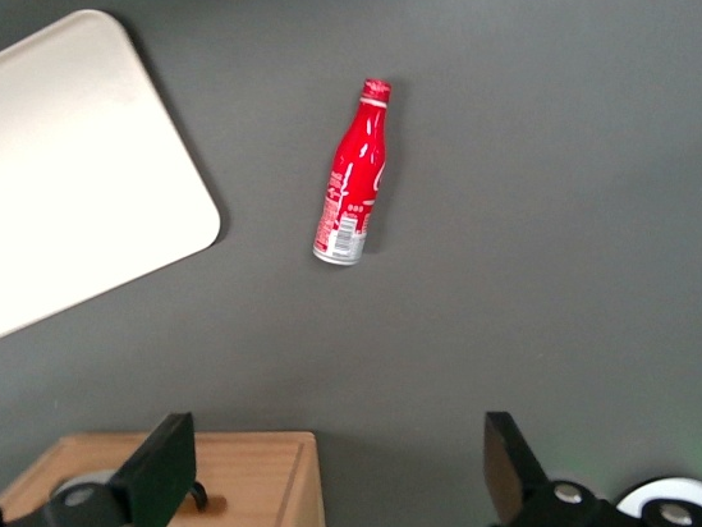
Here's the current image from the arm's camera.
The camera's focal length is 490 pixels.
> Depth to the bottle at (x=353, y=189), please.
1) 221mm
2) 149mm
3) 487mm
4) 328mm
3)
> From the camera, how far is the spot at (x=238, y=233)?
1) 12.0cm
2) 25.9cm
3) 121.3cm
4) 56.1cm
4)
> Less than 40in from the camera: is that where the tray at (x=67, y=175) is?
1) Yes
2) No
1)
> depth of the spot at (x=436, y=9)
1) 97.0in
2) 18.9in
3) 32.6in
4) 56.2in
2)
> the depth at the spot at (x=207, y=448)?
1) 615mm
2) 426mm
1)
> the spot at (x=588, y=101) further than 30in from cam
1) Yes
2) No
2)
